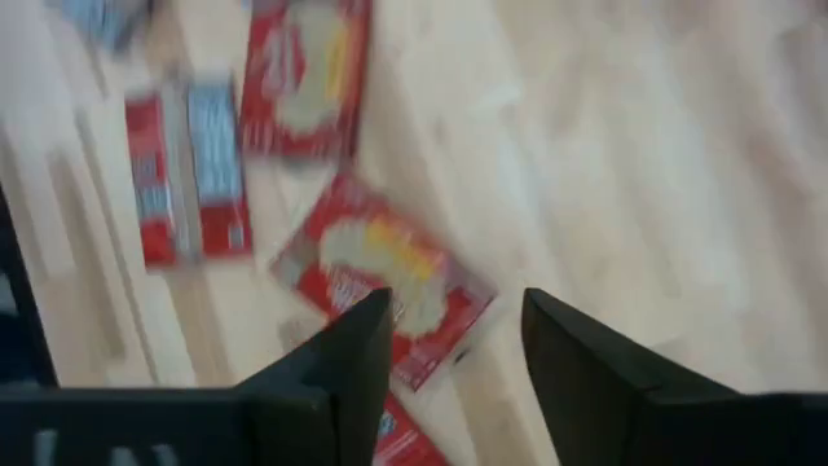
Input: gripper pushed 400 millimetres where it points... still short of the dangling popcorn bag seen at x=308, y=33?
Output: No
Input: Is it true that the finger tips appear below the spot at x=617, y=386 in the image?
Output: No
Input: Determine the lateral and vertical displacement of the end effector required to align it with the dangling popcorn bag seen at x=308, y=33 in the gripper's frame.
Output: Left: 106 millimetres / up: 93 millimetres
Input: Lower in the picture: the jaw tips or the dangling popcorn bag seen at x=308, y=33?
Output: The jaw tips
